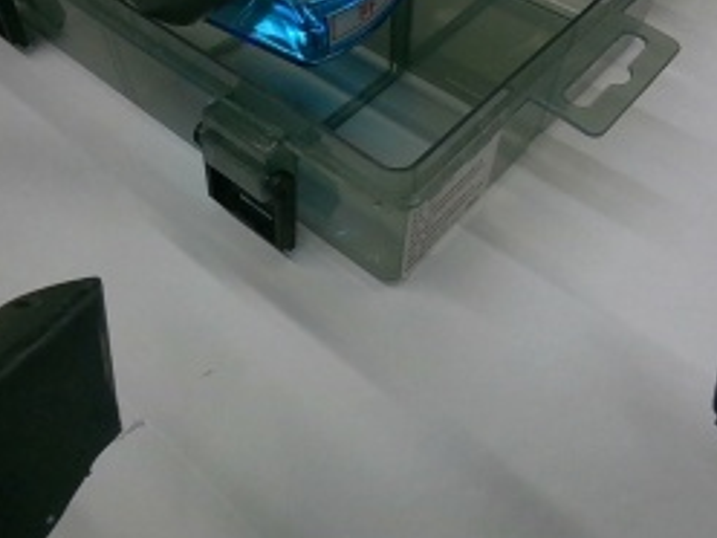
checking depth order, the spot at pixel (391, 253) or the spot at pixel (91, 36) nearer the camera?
the spot at pixel (391, 253)
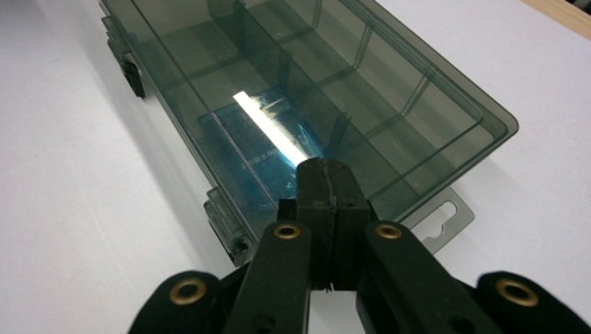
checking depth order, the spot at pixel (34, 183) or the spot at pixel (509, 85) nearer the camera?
the spot at pixel (34, 183)
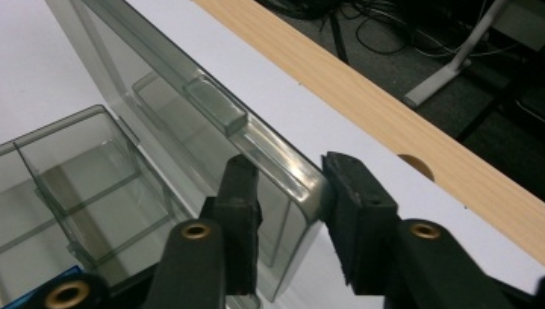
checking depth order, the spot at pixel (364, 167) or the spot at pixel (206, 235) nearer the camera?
the spot at pixel (206, 235)
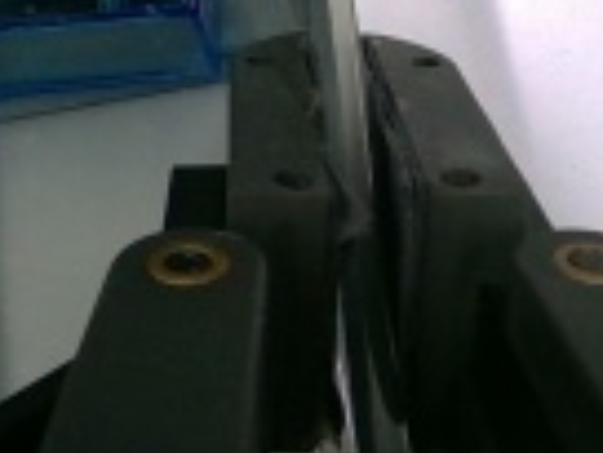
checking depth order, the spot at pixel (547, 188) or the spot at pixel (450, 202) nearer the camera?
the spot at pixel (450, 202)
